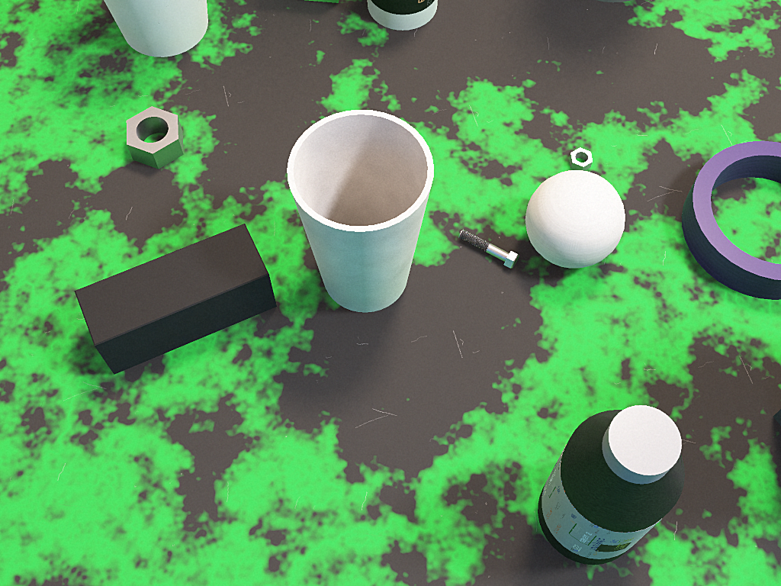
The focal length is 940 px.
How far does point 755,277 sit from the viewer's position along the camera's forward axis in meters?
0.538

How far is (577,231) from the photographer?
1.704 feet

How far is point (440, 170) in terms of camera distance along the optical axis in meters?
0.596

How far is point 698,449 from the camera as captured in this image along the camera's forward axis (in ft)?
1.683

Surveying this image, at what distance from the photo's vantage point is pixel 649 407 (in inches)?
15.50

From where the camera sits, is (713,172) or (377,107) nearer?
(713,172)

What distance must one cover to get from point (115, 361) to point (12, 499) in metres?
0.089

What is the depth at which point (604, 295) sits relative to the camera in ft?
1.823

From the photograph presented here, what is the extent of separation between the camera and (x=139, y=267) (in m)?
0.517

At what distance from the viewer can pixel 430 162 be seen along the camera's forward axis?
18.32 inches

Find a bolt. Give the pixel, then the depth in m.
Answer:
(490, 249), 0.562 m

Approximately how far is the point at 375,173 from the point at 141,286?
0.465 ft

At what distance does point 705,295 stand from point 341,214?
220 millimetres

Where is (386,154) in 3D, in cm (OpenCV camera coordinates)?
(-0.2, -7.4, 50.0)

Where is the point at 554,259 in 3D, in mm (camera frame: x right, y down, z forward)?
(94, -19, 538)

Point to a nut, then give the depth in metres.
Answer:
(150, 127), 0.602 metres

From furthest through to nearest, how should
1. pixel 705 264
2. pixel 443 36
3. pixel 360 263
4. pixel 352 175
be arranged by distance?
pixel 443 36
pixel 705 264
pixel 352 175
pixel 360 263

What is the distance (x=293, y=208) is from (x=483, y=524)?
224 millimetres

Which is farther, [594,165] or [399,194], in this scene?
[594,165]
